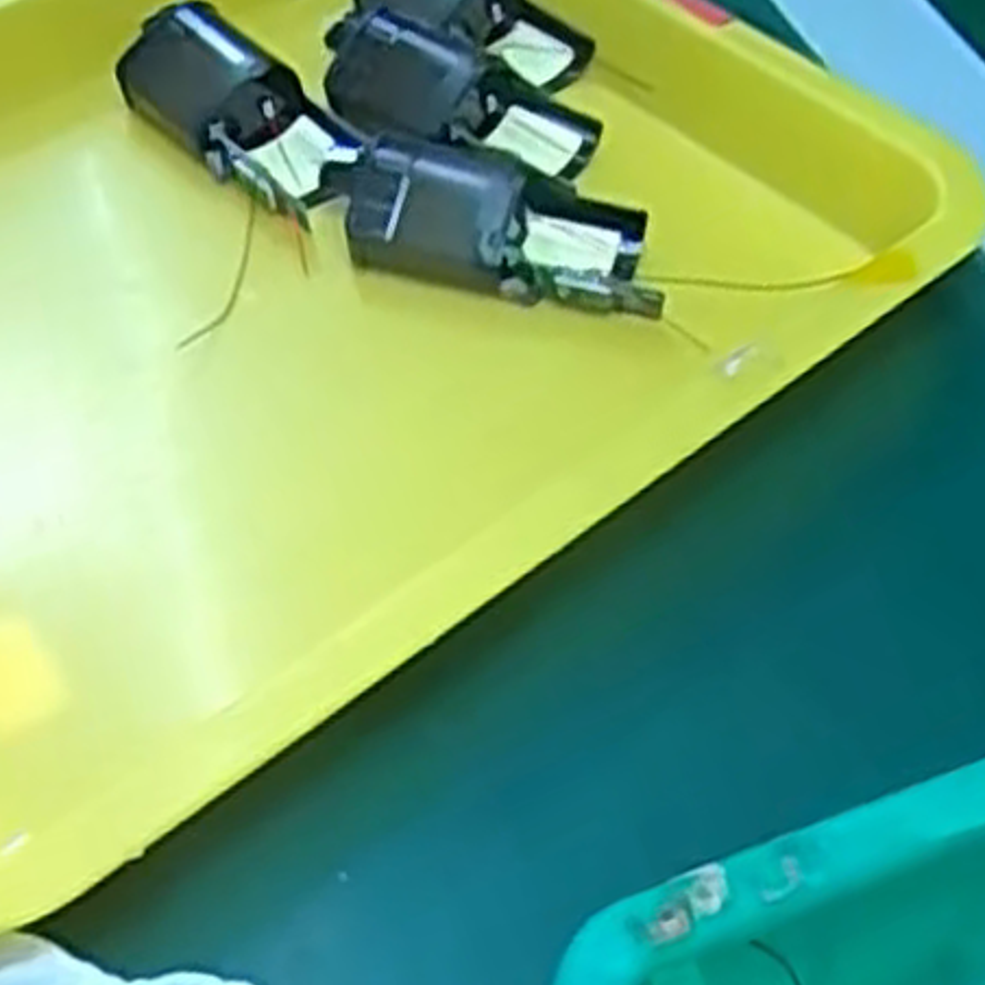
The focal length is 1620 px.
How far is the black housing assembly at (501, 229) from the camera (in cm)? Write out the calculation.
Edges: (345, 227), (664, 297)
Actual span ≈ 8.6 cm
Span in the image = sqrt((664 - 345)^2 + (297 - 227)^2) = 327 px
Distance from the camera = focal length * actual span / span in the image = 1620 * 8.6 / 327 = 42.6 cm
